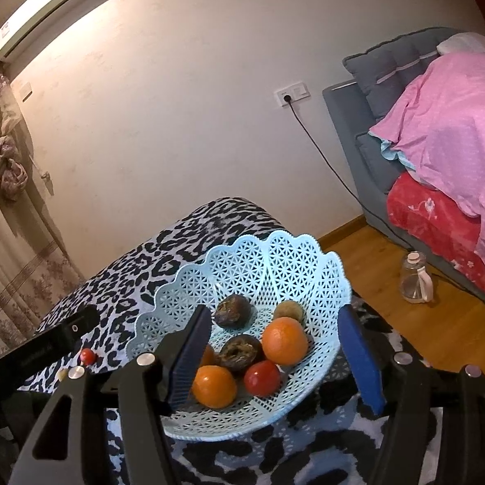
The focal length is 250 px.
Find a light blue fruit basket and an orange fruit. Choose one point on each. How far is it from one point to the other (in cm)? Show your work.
Light blue fruit basket: pixel (282, 266), depth ≈ 26.2 cm
Orange fruit: pixel (285, 345), depth ≈ 17.7 cm
Offset in the image plane ≈ 5.1 cm
Depth offset = 26.2 - 17.7 = 8.5 cm
Straight-line distance = sqrt(offset in the image plane^2 + depth offset^2) = sqrt(5.1^2 + 8.5^2) = 9.9 cm
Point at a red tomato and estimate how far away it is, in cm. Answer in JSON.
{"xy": [262, 378], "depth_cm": 16.8}
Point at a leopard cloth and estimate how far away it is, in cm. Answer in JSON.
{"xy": [315, 459], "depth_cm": 11.6}
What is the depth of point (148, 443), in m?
0.041
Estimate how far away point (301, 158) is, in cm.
129.1
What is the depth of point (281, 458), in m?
0.125
